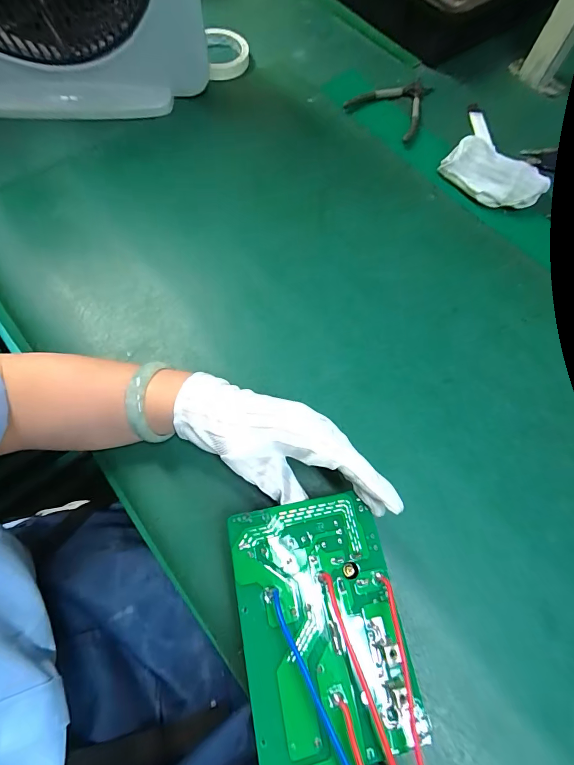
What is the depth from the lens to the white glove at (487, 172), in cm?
47.3
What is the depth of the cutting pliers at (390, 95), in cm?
53.5
